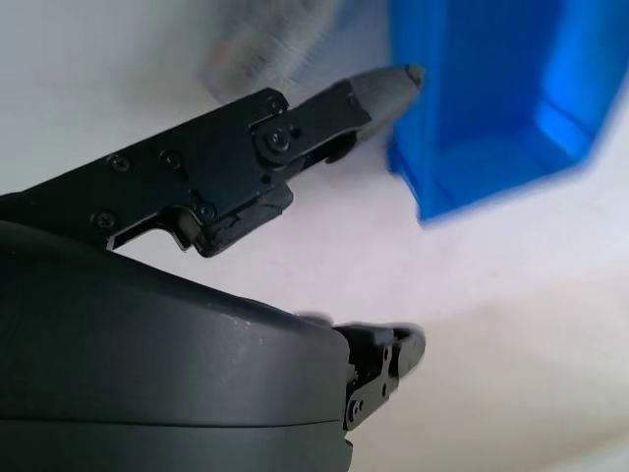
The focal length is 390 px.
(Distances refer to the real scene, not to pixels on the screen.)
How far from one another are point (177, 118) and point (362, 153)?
14.7 centimetres

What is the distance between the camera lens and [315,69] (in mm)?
264

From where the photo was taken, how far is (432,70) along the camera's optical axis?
0.215m

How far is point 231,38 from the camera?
0.776 feet

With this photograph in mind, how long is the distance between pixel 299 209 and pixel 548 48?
0.238 meters

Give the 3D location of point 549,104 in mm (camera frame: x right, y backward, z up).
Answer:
(189, -319, 110)

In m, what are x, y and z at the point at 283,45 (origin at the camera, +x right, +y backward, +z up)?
(-0.025, -0.246, 0.122)

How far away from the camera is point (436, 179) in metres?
0.322

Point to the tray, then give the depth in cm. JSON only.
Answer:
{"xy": [490, 88], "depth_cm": 31.1}

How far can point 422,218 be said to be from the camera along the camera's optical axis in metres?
0.305

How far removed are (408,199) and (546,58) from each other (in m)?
0.160

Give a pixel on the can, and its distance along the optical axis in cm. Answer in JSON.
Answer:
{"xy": [266, 39], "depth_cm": 24.1}

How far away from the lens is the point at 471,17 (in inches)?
10.49

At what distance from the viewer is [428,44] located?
0.207 m

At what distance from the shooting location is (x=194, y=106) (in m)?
0.261

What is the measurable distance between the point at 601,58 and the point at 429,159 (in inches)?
5.51
